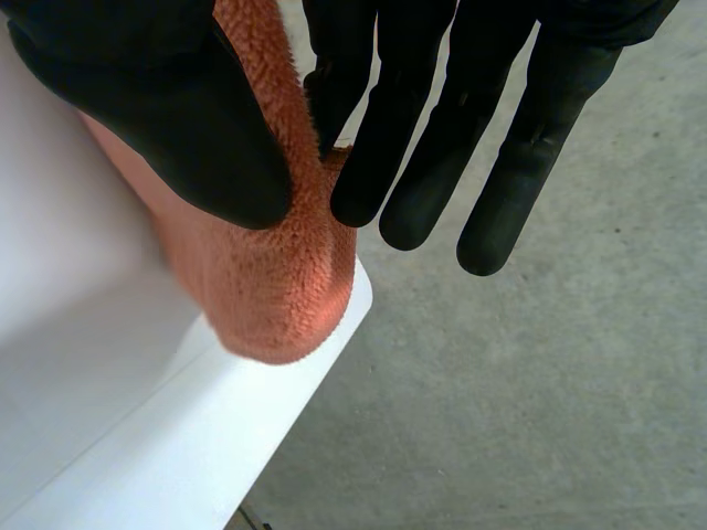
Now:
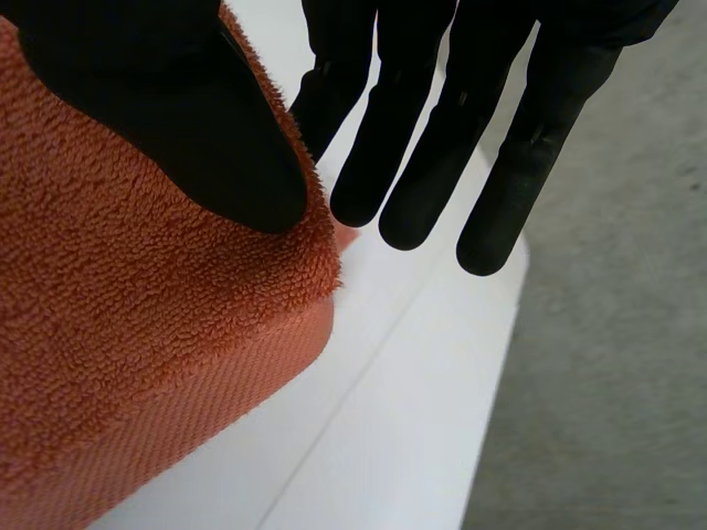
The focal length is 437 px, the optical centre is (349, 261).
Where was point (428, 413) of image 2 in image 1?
[216, 426]
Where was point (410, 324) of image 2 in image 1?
[211, 359]
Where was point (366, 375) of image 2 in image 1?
[156, 397]
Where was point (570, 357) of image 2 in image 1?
[416, 384]
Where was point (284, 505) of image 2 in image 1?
[59, 484]
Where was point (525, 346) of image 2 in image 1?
[381, 375]
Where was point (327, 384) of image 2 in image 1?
[116, 403]
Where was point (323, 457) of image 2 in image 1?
[102, 454]
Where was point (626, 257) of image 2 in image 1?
[448, 302]
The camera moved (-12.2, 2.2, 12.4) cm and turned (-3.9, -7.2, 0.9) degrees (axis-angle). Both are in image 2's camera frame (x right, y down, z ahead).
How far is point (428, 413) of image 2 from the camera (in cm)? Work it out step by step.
In image 1: (216, 426)
Lens distortion: small
Corrected for the turn = (216, 426) rotated by (3.9, 7.2, -0.9) degrees = (279, 390)
Parallax in x = 279 − 428 = -149 px
Pixels from centre = 279 − 349 = -70 px
Depth = (focal length × move right − pixels from centre × move ahead) / parallax = (437 × (-12.2) − (-70) × 12.4) / (-149) = (-5331.4 − (-868)) / (-149) = -4463.4 / (-149) = 30.0 cm
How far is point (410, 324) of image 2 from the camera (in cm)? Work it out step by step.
In image 1: (211, 359)
Lens distortion: small
Corrected for the turn = (211, 359) rotated by (3.9, 7.2, -0.9) degrees = (272, 327)
Parallax in x = 272 − 410 = -138 px
Pixels from centre = 272 − 349 = -77 px
Depth = (focal length × move right − pixels from centre × move ahead) / parallax = (437 × (-12.2) − (-77) × 12.4) / (-138) = (-5331.4 − (-954.8)) / (-138) = -4376.6 / (-138) = 31.7 cm
